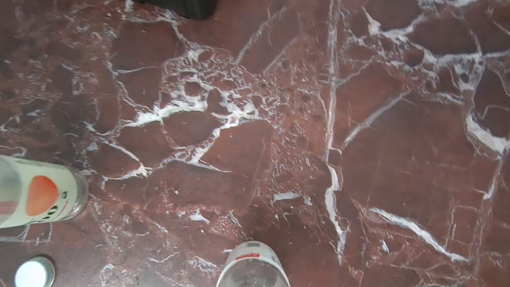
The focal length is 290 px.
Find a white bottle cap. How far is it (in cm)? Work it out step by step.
Location: (36, 271)
Edge pixels: (15, 276), (53, 276)
Size in pixels = 53 - 15 = 38 px
Physical size ≈ 4.5 cm
Depth = focal length × physical size / size in pixels = 290 × 4.5 / 38 = 34.3 cm
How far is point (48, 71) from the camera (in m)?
0.390
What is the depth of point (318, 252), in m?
0.354
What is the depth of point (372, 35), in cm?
39.5
